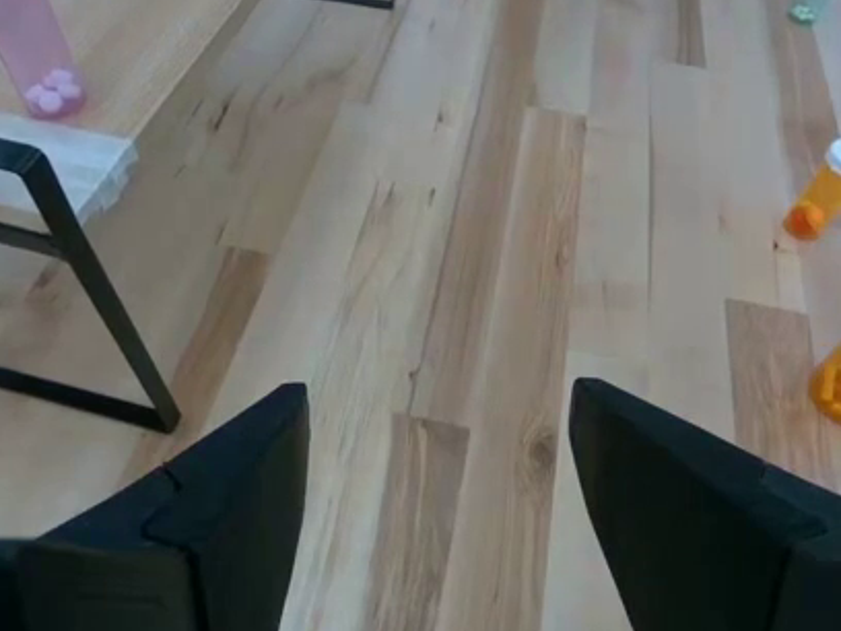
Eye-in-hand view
Does the pink bottle lie left or right of the jaws?
(a) left (b) right
a
Quick check: fingertips to the pink bottle, along the approach axis, how far?
(a) 0.03 metres (b) 0.32 metres (c) 0.14 metres (d) 0.07 metres
c
how far up or down should you move the gripper, in its own frame, to line up on the pink bottle?
(a) 0.07 metres down (b) 0.07 metres up
b
